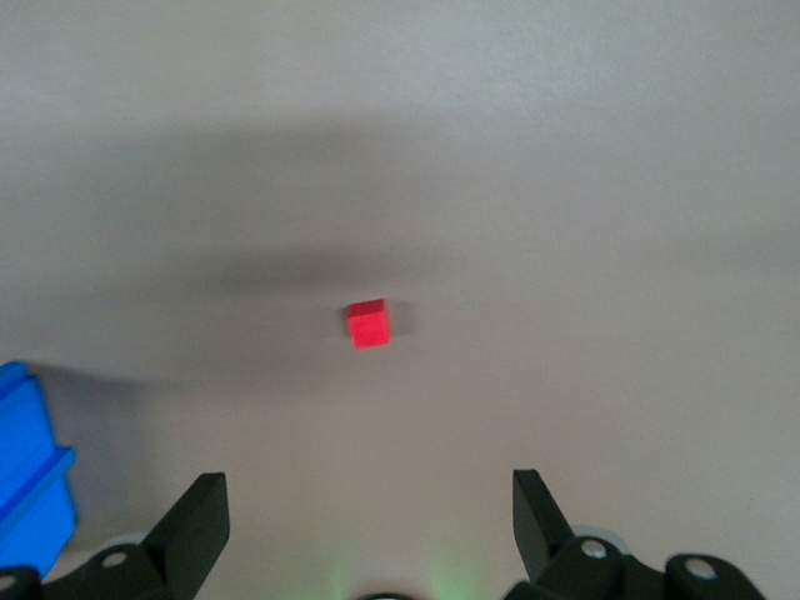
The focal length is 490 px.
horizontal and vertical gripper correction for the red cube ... Left by 20 millimeters; up by 8 millimeters.
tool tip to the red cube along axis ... 311 millimeters.
